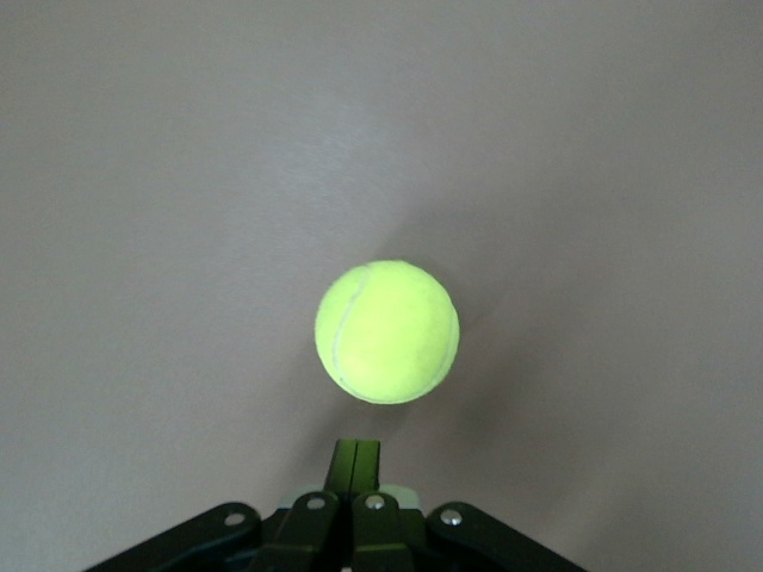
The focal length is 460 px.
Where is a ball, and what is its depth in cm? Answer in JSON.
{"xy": [386, 331], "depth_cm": 17.1}
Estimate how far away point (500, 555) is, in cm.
9.6
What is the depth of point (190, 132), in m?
0.227
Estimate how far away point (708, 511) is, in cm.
24.1
